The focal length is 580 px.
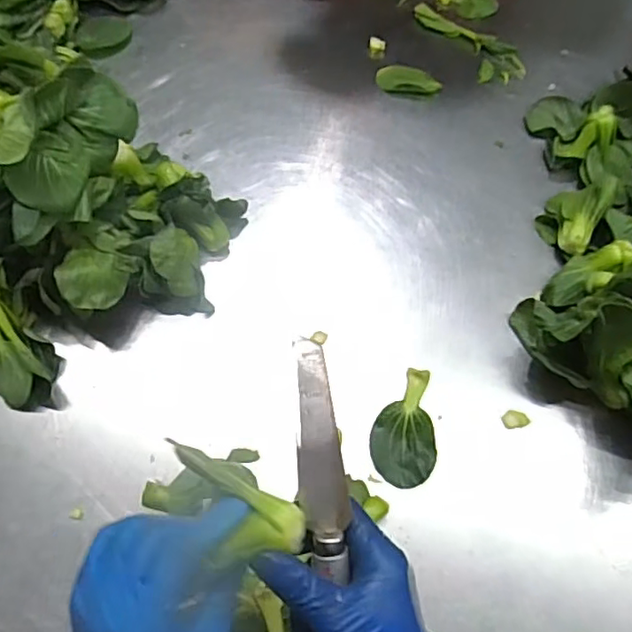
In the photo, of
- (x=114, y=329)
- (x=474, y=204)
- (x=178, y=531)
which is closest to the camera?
(x=178, y=531)

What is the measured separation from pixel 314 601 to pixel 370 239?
1.244 feet

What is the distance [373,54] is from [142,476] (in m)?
0.524

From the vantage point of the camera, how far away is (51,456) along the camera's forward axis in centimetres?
48.5

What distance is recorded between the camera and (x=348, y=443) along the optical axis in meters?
0.502

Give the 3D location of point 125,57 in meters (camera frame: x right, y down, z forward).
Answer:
(-0.221, -0.299, 0.674)

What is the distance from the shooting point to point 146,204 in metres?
0.554

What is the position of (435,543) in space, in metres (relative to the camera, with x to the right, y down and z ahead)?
(0.096, 0.182, 0.468)

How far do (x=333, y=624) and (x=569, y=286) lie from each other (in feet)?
1.251

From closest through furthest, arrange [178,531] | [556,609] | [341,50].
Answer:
[178,531], [556,609], [341,50]

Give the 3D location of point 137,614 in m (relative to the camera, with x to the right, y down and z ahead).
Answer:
(-0.082, 0.137, 0.267)

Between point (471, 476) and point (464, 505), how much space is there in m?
0.025

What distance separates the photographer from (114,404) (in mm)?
520

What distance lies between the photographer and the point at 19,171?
0.439m

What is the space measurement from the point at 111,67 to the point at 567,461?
0.628 meters

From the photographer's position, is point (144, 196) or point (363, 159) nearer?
point (144, 196)

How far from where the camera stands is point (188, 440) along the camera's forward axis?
502mm

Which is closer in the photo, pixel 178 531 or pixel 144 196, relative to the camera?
pixel 178 531

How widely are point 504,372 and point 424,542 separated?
0.563 feet

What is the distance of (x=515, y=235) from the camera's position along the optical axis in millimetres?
597

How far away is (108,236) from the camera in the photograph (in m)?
0.503

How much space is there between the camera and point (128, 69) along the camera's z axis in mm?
665

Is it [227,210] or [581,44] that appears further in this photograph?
[581,44]
